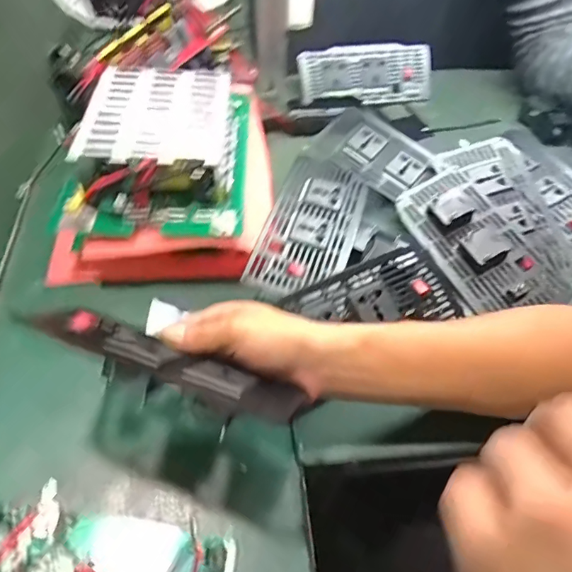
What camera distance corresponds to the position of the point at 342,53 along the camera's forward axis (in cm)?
68.7

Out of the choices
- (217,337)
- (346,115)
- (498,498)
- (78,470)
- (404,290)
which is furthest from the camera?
(346,115)

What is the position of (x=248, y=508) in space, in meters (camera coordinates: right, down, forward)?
(-0.029, 0.171, 0.374)

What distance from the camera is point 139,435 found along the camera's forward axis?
395 mm

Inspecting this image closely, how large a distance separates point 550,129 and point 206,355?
21.72 inches

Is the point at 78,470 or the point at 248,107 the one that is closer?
the point at 78,470

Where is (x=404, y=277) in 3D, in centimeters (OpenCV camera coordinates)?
(11.5, -0.8, 47.1)

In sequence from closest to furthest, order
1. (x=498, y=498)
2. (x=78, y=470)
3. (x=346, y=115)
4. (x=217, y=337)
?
(x=498, y=498) < (x=217, y=337) < (x=78, y=470) < (x=346, y=115)

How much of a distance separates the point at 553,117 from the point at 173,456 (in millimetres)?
603

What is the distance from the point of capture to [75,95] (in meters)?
0.64

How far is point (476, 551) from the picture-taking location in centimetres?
14.5

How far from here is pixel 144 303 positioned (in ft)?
1.57

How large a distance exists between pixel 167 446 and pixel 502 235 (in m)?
0.38

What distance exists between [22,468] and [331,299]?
28.6cm

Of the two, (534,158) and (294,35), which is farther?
(294,35)

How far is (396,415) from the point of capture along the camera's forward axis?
408 millimetres

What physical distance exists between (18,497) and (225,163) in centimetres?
34.3

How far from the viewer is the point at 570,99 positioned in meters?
0.64

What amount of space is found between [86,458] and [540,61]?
776 mm

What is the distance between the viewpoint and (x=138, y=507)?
0.37 metres

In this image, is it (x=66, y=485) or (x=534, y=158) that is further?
(x=534, y=158)

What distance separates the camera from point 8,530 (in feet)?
1.13

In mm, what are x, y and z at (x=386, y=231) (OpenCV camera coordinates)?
(111, -60, 536)
